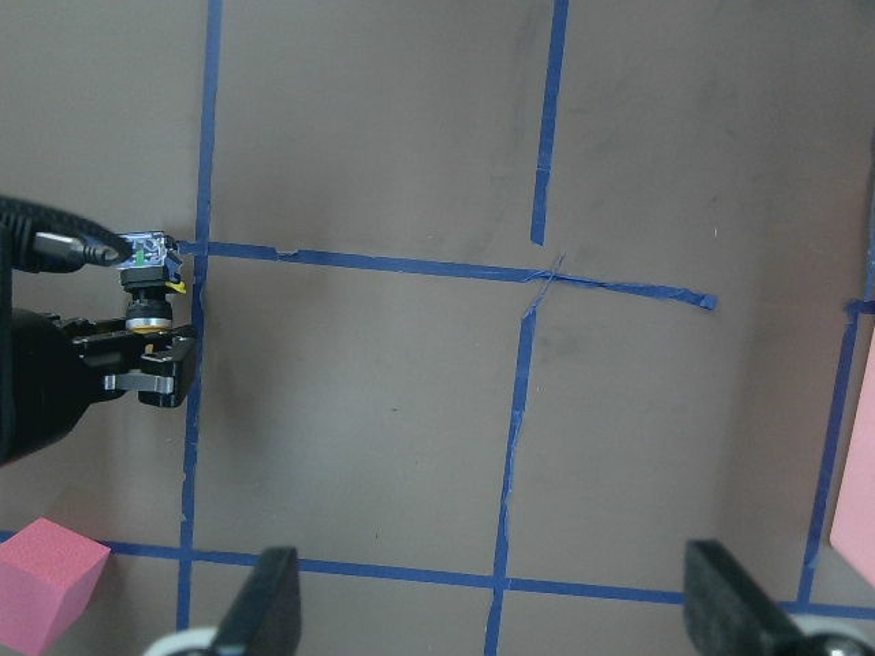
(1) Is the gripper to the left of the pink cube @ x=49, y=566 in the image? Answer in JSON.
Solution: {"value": false}
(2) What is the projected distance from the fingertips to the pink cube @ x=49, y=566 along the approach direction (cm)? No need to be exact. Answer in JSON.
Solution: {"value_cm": 27}
